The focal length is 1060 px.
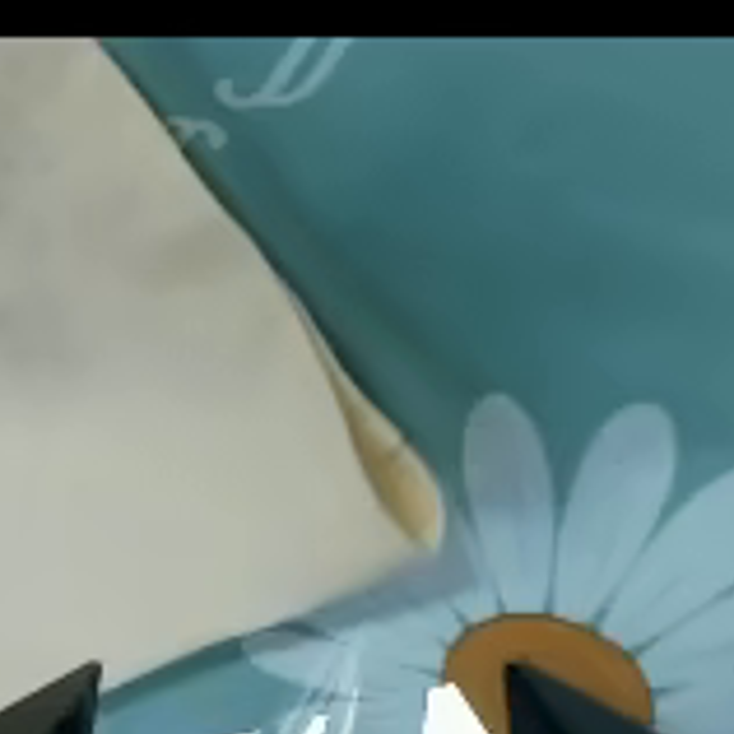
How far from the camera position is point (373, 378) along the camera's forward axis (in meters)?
0.196

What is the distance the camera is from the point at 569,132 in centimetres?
16.6

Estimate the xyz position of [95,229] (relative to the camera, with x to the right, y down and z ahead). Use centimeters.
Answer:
(-5.1, -2.6, 20.1)

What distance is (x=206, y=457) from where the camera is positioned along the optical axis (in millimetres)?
218

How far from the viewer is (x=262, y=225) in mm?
190

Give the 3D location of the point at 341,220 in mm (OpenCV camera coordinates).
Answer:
(-4, -25, 185)

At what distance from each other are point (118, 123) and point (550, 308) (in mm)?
81

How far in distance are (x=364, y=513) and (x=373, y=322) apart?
4.1 centimetres

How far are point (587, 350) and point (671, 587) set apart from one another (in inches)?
1.92

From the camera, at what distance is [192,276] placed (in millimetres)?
198

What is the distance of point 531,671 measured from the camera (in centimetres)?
18.7

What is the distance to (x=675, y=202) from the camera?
165mm

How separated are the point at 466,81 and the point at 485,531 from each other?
82mm

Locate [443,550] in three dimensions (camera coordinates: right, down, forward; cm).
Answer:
(1.5, 3.6, 20.7)

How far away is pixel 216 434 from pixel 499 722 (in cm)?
8.5

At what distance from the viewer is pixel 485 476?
197mm

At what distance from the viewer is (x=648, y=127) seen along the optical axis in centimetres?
16.2

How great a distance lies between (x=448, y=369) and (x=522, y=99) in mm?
47
